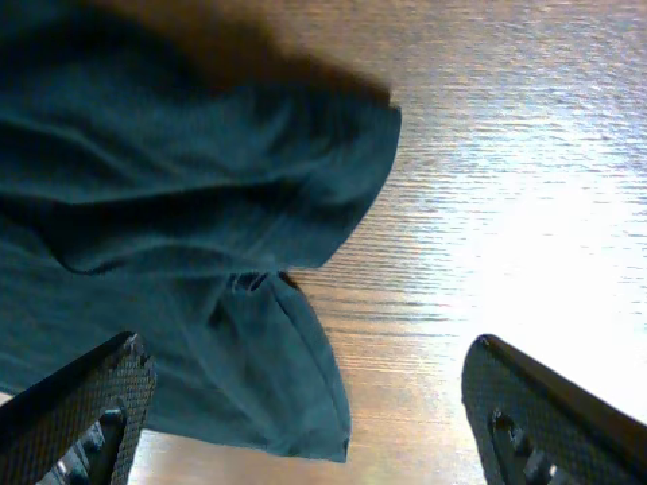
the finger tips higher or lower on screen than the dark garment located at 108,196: lower
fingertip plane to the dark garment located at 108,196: 0.07 m
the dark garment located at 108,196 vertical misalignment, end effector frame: 0.02 m up
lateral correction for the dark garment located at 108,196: left
